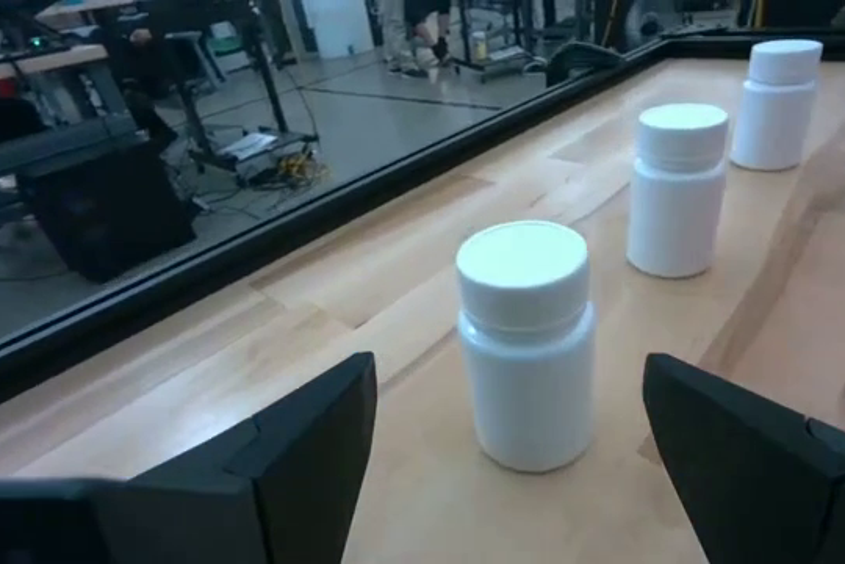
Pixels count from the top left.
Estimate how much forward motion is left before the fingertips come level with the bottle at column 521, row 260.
3.1 centimetres.
